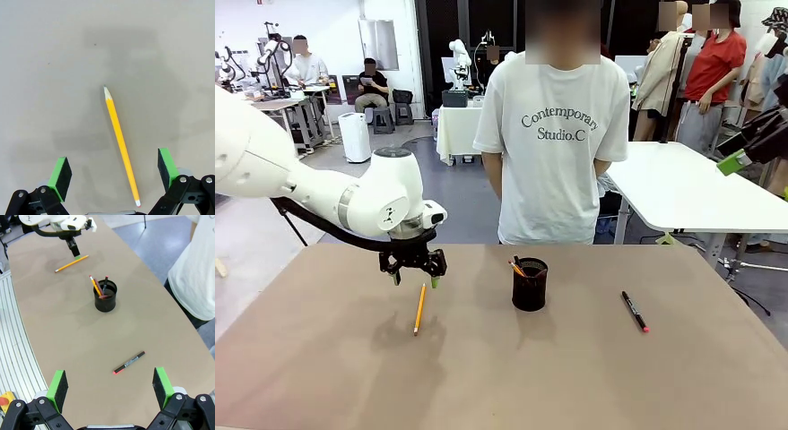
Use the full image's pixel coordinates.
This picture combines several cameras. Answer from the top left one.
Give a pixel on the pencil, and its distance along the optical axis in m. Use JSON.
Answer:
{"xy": [121, 143], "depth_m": 0.190}

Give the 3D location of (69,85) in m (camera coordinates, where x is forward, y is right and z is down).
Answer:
(0.183, -0.044, -0.025)

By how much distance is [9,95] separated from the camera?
191 mm

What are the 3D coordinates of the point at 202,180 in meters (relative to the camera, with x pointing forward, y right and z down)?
(0.086, 0.062, 0.047)

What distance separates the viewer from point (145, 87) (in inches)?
7.03

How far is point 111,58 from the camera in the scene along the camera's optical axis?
0.173 metres

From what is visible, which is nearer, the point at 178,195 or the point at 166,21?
the point at 178,195

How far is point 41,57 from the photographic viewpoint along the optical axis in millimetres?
177

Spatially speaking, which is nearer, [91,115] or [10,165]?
[91,115]

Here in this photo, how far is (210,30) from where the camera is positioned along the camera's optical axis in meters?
0.155

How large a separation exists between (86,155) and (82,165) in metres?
0.018

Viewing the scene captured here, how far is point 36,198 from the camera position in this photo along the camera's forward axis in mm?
87

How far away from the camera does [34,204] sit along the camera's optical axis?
0.085m

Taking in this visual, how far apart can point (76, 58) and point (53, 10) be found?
0.068 meters

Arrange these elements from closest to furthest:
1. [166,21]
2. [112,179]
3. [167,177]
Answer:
[167,177]
[166,21]
[112,179]

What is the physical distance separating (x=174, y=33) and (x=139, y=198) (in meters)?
0.230

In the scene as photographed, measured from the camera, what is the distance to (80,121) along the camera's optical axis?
193 millimetres

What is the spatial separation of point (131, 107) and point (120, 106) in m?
0.012
